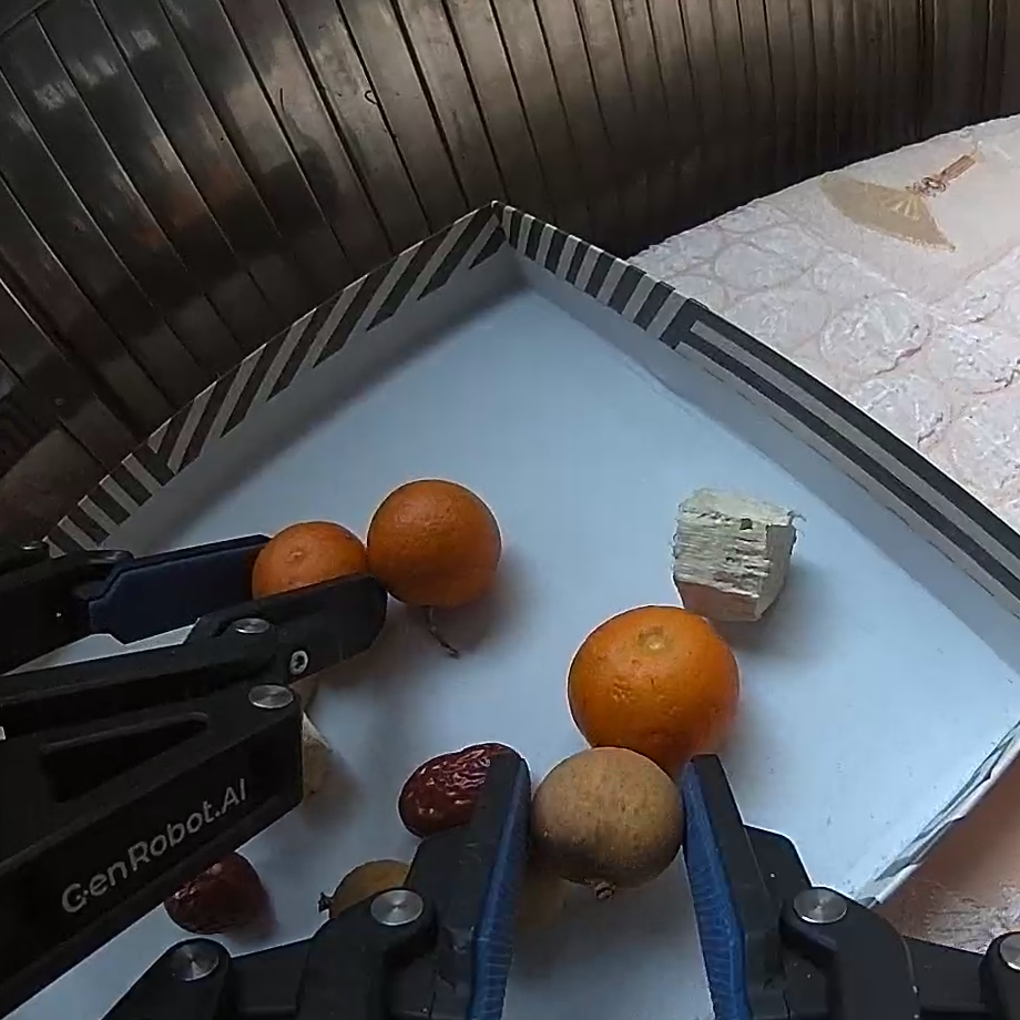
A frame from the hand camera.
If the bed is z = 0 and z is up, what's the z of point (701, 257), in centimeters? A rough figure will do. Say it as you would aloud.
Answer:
zero centimetres
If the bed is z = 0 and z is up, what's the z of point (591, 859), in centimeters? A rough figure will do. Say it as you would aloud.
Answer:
three centimetres
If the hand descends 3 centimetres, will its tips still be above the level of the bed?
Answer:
no
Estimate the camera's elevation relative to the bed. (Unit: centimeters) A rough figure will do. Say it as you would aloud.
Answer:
fifteen centimetres
